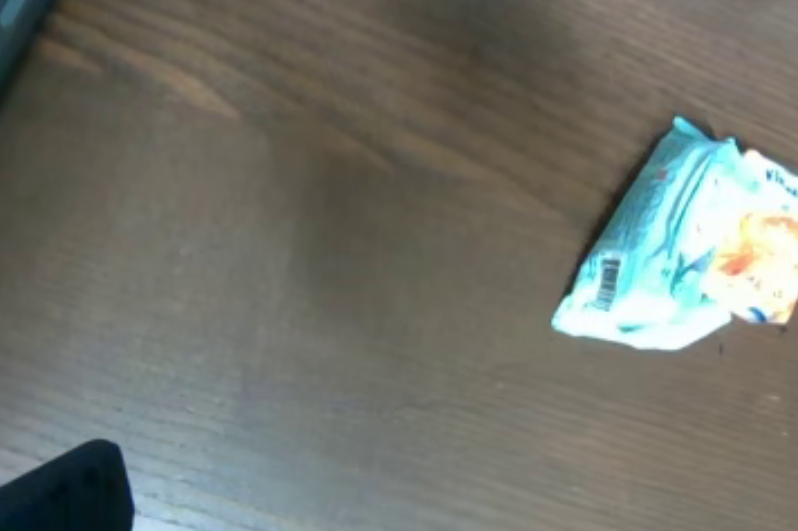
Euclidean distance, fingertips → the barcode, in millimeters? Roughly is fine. 249 millimetres
